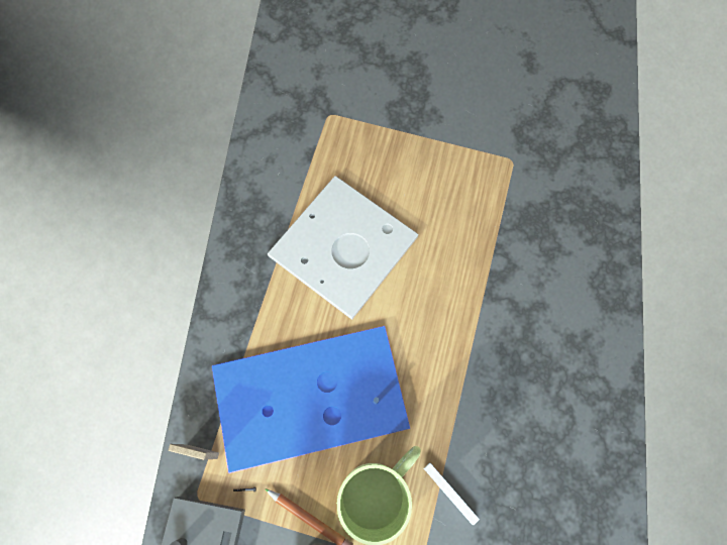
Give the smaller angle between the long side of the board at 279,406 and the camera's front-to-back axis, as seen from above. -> 76 degrees.
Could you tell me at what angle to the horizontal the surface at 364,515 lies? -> 0 degrees.
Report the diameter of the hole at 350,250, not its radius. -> 5 centimeters.
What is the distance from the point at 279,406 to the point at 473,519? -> 25 centimeters.
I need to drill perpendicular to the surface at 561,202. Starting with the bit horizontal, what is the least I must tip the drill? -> 90 degrees.
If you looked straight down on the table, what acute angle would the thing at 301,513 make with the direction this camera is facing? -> 59 degrees.
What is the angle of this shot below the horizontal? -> 73 degrees.
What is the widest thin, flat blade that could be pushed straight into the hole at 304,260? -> 1 centimeter.
